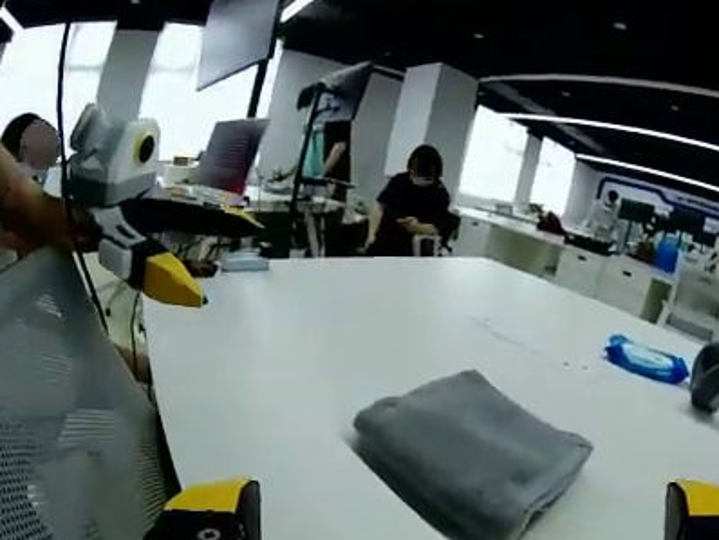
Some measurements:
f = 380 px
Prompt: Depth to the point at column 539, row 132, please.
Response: 552 cm

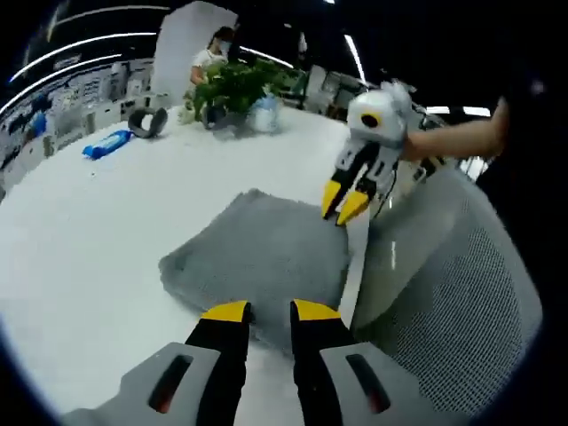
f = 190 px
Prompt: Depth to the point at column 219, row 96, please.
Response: 53 cm

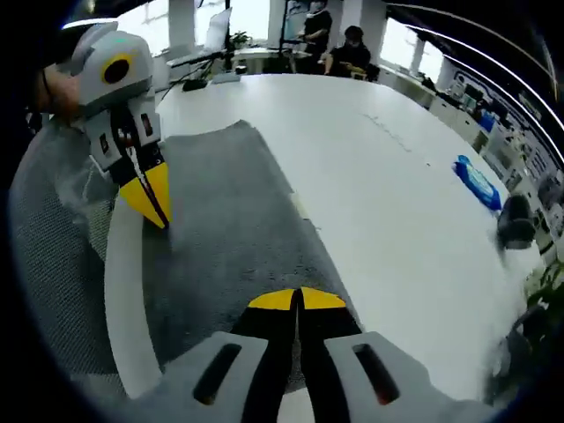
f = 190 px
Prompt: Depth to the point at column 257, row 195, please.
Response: 22 cm

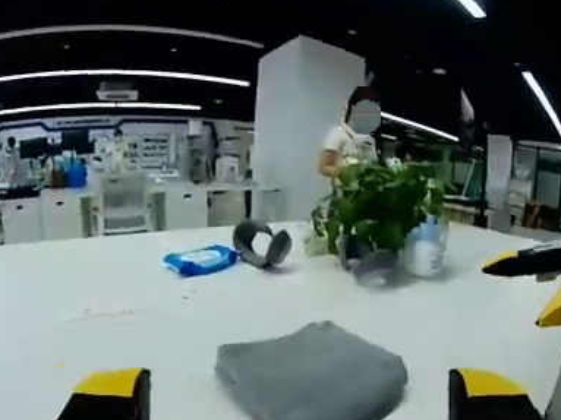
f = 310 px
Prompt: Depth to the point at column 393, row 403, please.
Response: 29 cm

